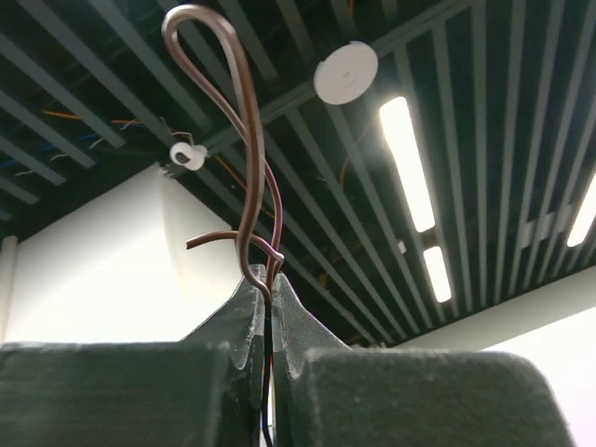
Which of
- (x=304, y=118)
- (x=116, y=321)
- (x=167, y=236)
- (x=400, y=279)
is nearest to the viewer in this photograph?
(x=116, y=321)

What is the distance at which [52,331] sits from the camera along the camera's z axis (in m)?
1.342

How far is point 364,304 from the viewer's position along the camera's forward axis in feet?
10.309

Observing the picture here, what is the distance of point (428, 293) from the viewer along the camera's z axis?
3316 millimetres

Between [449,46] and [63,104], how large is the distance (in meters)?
1.420

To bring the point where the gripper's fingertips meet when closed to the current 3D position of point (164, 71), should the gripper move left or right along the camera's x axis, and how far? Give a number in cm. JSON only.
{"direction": "left", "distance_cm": 40.9}

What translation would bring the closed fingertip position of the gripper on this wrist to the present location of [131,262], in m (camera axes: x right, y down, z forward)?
(-0.548, 0.109, 1.162)

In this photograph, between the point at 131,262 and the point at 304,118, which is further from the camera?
the point at 304,118

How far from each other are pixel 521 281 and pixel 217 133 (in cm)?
317.6

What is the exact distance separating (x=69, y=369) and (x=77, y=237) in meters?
1.754

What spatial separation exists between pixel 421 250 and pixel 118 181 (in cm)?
189.4

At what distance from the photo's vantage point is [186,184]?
1.697m

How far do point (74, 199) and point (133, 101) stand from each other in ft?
2.053

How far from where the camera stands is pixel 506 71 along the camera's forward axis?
1.767 m

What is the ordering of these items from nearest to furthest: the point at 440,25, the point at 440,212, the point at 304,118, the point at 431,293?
the point at 440,25 → the point at 304,118 → the point at 440,212 → the point at 431,293

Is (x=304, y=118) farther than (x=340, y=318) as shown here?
No

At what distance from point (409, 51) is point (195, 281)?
3.813 ft

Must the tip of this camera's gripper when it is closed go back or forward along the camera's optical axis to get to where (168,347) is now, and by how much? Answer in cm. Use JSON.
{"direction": "back", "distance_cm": 11.5}

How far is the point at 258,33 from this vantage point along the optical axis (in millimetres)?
1396

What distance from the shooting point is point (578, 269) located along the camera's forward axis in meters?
3.691

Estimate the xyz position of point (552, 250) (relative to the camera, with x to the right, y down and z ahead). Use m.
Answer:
(1.975, 0.207, 3.238)

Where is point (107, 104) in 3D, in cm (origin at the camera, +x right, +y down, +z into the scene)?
(-67.3, -41.9, 137.4)

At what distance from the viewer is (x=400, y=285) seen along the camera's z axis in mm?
3081

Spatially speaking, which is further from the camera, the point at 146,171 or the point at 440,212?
the point at 440,212

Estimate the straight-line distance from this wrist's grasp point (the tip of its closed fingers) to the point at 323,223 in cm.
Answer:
204.0

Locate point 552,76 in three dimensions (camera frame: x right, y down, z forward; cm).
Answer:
(115.4, -66.7, 189.8)

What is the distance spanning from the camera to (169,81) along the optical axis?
1.260 m
